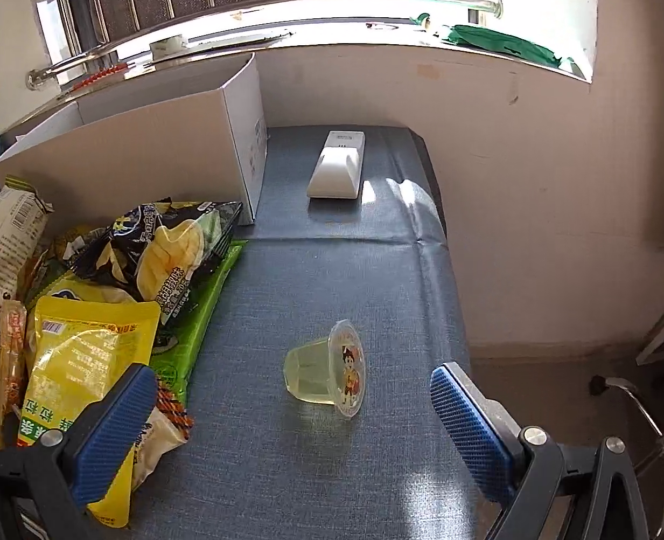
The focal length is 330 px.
The camera depth at the surface at (359, 55) is 14.5 in.
From where the picture was taken, the surface at (431, 216) is about 10.9 in away.
Of the surface at (131, 440) and the surface at (247, 420), the one farther from the camera is the surface at (247, 420).
In camera coordinates, the surface at (85, 242) has a depth of 8.7 in.
The direct distance between the surface at (431, 216) and the surface at (131, 440) works out to 10.5 in.
From the surface at (247, 420) to the surface at (326, 262) it is 4.8 in.
In this image, the depth of the surface at (326, 262) is roughly 9.4 in.
